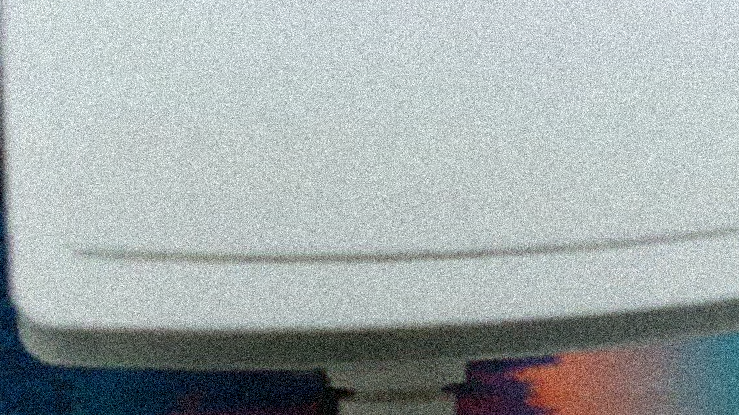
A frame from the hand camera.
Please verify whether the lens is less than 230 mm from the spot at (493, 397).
no
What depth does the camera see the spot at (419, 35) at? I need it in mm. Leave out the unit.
239
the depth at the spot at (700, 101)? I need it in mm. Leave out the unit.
247
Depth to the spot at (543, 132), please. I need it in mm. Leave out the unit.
242
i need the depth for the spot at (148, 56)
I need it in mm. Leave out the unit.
233
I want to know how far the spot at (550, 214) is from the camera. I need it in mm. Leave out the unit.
242
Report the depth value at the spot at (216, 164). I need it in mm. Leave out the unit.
234
